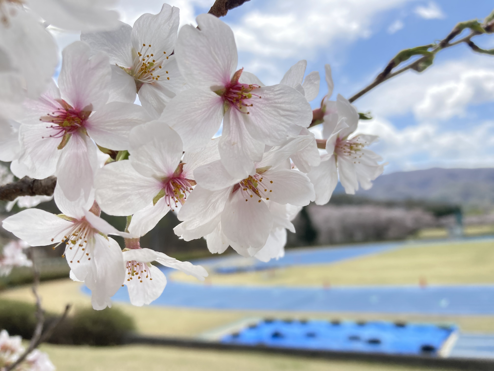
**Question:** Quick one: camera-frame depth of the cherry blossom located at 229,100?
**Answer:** about 12.0 cm

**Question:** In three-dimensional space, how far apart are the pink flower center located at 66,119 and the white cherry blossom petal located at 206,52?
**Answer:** about 3.6 cm

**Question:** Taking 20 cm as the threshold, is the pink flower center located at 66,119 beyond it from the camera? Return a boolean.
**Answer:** false

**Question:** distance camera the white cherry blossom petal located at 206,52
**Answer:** about 11.0 cm

